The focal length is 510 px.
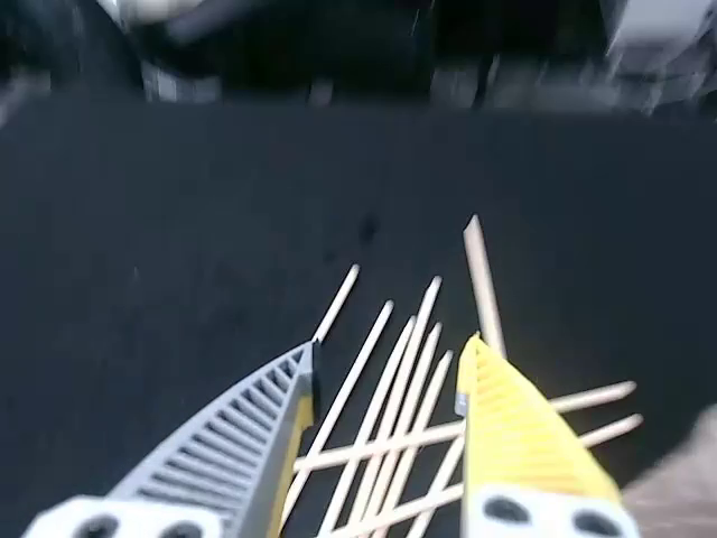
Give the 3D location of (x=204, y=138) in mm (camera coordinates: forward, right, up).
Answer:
(426, -118, 103)

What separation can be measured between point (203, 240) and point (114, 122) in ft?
0.54

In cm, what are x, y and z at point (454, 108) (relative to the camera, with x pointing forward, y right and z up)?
(41.8, 8.8, 12.6)

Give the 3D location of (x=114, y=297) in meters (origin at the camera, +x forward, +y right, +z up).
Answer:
(0.347, -0.157, -0.024)

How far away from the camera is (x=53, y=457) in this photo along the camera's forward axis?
29.1cm

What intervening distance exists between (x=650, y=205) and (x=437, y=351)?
181 mm

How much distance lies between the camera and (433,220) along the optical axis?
14.15 inches

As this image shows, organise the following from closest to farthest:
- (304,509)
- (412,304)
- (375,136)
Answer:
(304,509)
(412,304)
(375,136)

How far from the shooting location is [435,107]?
0.42 meters

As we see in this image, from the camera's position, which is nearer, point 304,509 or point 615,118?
point 304,509

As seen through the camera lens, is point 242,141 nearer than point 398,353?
No

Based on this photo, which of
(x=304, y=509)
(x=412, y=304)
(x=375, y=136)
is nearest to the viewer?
(x=304, y=509)

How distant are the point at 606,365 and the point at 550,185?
0.14 m

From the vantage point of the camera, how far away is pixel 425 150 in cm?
39.6

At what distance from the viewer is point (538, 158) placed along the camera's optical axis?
381 millimetres

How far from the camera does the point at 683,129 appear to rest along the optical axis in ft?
1.25

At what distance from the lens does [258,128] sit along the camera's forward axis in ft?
1.40

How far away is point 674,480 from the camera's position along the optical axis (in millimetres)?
254

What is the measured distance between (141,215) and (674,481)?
0.37 metres

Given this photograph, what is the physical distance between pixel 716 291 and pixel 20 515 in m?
0.42

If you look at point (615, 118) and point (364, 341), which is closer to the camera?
point (364, 341)

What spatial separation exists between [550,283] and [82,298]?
31.0cm

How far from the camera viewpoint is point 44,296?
0.35 meters
